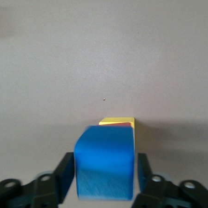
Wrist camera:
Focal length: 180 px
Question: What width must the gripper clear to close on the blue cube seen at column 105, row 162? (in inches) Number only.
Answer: 1.8

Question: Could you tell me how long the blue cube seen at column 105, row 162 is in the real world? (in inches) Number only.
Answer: 2.6

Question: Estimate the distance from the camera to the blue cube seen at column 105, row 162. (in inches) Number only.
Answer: 5.6

